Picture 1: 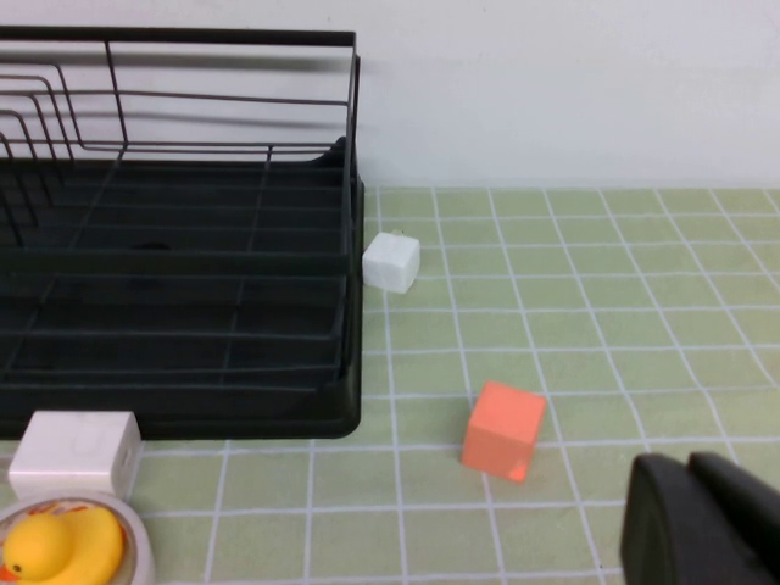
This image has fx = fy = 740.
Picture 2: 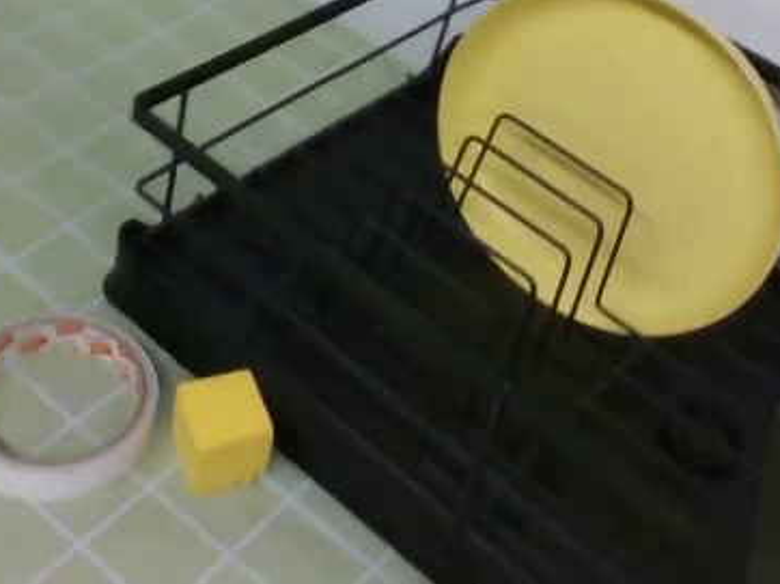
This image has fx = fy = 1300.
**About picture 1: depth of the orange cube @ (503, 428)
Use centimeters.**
38.5 cm

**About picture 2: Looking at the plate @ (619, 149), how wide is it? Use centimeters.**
18.5 cm

